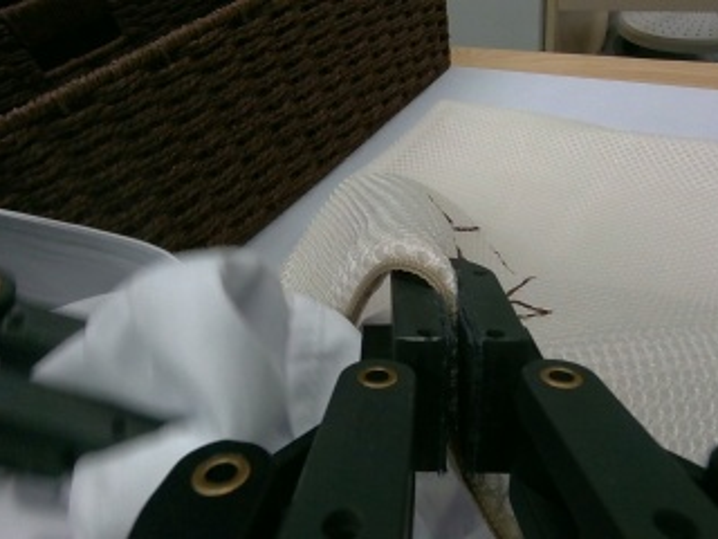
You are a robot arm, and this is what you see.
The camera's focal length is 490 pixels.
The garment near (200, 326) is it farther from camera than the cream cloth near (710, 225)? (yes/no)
no
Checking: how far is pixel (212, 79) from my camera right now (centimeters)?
26.1
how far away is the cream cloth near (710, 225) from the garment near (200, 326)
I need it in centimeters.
25.2
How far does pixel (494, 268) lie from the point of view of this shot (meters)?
0.248
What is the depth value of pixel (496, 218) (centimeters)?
27.6
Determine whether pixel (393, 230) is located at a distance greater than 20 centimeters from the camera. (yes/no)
no
